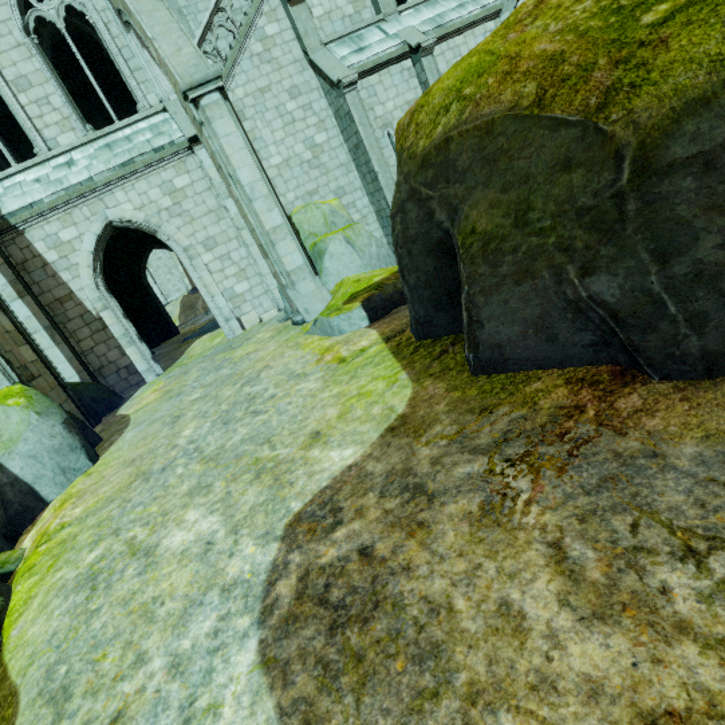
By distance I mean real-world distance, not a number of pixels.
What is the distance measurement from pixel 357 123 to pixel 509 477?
1432 cm

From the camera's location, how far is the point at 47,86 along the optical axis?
1195 centimetres

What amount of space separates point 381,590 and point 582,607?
1.14 metres

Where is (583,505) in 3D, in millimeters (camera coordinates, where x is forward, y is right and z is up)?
(2649, 1321, -861)

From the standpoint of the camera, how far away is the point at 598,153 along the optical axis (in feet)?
11.4

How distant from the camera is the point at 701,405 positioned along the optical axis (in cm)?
296

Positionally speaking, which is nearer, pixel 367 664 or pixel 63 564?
pixel 367 664

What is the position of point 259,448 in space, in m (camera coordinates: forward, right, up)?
(5.40, -1.32, -1.09)

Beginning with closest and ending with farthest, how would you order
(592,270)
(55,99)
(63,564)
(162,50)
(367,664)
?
1. (367,664)
2. (592,270)
3. (63,564)
4. (162,50)
5. (55,99)

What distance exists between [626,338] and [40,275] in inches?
576

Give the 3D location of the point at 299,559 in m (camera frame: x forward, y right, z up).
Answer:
(3.28, -0.49, -1.51)

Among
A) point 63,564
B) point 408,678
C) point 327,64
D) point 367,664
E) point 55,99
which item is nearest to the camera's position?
point 408,678

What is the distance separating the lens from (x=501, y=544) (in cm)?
265

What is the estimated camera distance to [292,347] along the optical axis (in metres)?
9.24

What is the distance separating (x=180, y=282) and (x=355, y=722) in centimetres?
5013

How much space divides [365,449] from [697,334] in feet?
9.21

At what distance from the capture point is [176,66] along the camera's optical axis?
30.1 ft

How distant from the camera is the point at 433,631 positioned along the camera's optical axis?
92.1 inches

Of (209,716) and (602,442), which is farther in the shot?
(602,442)

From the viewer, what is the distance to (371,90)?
1485cm

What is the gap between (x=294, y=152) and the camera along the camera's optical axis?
15.3 metres

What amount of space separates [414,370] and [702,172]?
10.6ft

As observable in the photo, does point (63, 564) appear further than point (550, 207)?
Yes
